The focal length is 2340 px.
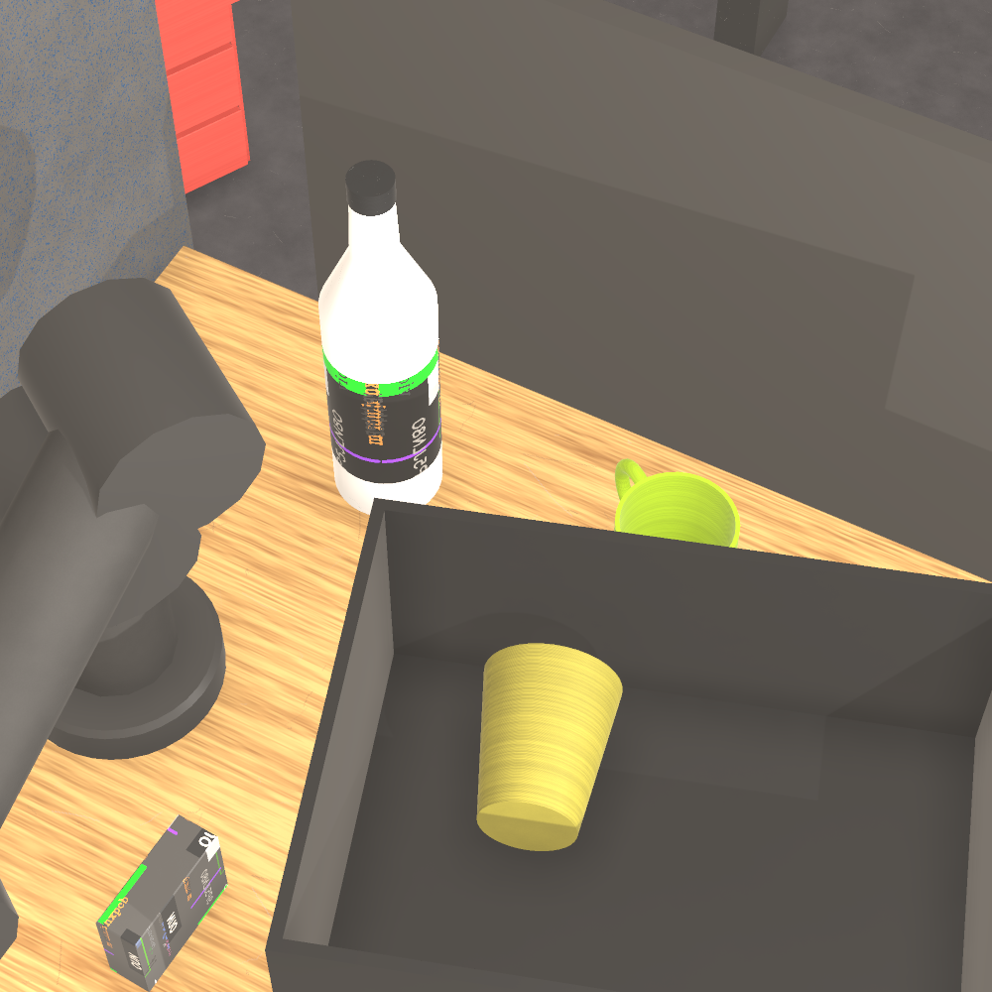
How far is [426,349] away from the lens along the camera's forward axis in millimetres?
1493

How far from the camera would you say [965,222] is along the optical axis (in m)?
1.64

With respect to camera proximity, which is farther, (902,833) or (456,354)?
(456,354)

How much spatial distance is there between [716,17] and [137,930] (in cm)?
183.7

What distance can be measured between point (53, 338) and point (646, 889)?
1.629 feet

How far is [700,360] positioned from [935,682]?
50.0 centimetres

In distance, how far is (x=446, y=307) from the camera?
6.619 ft

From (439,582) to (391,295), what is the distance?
0.18m

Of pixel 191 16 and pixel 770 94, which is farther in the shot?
pixel 191 16

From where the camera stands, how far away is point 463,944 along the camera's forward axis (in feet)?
4.70

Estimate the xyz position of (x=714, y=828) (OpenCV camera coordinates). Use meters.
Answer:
(0.138, 0.210, 1.479)

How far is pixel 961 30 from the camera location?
300.7cm

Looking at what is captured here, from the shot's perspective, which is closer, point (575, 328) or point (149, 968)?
point (149, 968)

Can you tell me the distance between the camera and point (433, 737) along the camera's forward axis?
151.6 centimetres

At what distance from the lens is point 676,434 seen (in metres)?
2.00

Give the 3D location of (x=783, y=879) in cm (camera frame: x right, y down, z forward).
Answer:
(17.9, 23.9, 145.9)

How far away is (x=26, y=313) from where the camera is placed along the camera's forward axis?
5.194ft
